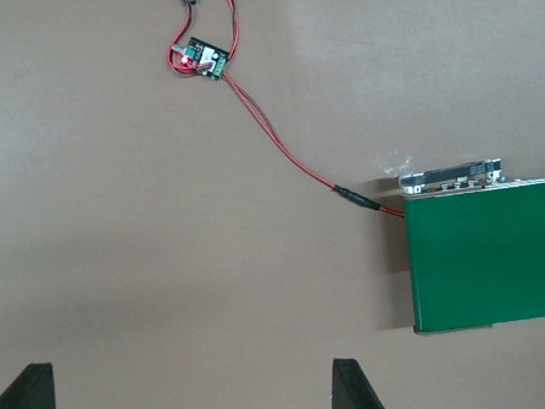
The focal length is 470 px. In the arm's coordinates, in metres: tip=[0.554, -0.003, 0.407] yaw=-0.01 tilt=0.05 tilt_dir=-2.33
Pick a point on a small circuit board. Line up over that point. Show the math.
Small circuit board: at (204, 56)
Spot straight below the gripper: (229, 201)
Gap right in the image ≈ -0.026 m
Gap up in the image ≈ 0.171 m
Image right, in the arm's axes = (cos(yaw), sin(yaw)) = (cos(-0.01), sin(-0.01)) = (1.000, -0.010)
Image up, in the arm's axes = (-sin(yaw), cos(yaw)) = (0.010, 1.000)
Move = gap right × image right + gap up × image up = -0.026 × (1.000, -0.010) + 0.171 × (0.010, 1.000) = (-0.024, 0.171) m
Goal = tip + move = (0.554, -0.003) + (-0.024, 0.171) = (0.530, 0.168) m
Distance to move = √((-0.024)² + 0.171²) = 0.173 m
Lined up before moving (within 0.02 m)? 0.173 ≥ 0.02, so no
